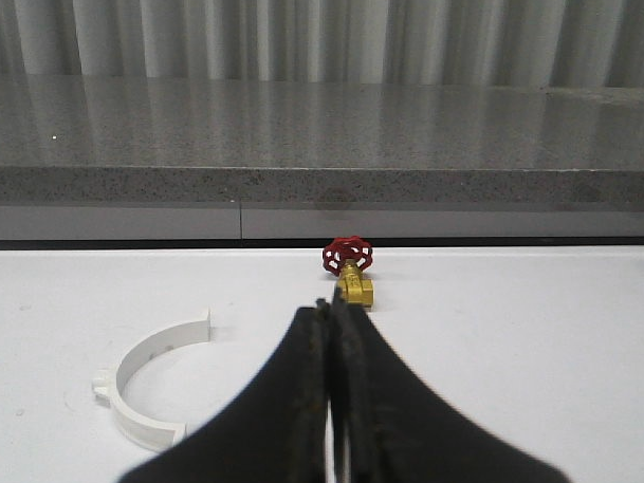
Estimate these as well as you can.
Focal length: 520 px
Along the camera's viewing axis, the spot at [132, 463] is 33.0 centimetres out.
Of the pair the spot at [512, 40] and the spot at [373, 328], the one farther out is the spot at [512, 40].
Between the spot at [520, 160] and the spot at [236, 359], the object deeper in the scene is the spot at [520, 160].
